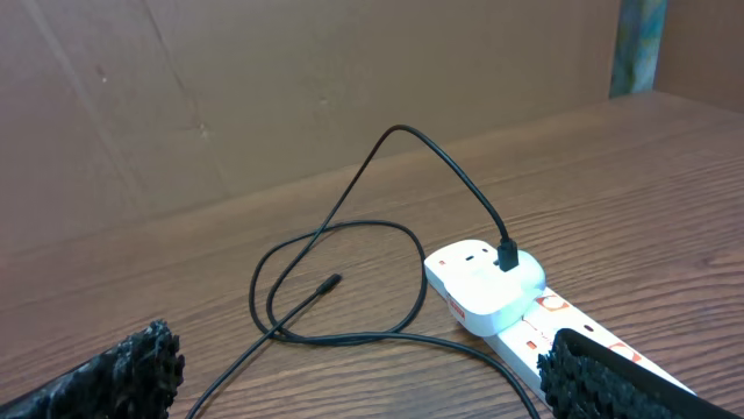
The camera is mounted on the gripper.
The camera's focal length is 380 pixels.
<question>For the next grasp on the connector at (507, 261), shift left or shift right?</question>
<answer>right</answer>
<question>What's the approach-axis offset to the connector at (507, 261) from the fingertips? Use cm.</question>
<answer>15.3</answer>
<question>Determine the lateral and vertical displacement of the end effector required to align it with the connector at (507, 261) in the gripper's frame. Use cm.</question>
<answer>9.6 right / 7.2 down</answer>
